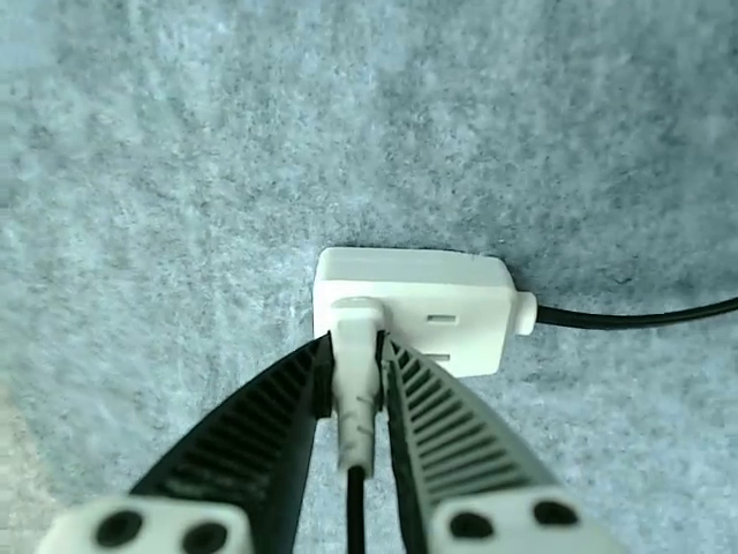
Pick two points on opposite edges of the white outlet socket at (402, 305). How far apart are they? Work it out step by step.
Actual size ~ 5.9 cm
Edges: (313, 290), (533, 327)
Apparent size = sqrt((533 - 313)**2 + (327 - 290)**2) = 223 px
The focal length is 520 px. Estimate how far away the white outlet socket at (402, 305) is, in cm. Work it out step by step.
Distance from the camera = focal length * actual size / apparent size = 520 * 5.9 / 223 = 13.8 cm
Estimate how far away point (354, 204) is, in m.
0.135
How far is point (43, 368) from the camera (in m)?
0.159
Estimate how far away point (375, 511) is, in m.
0.185
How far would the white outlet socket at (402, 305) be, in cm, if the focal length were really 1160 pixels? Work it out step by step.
Distance from the camera = focal length * actual size / apparent size = 1160 * 5.9 / 223 = 30.7 cm
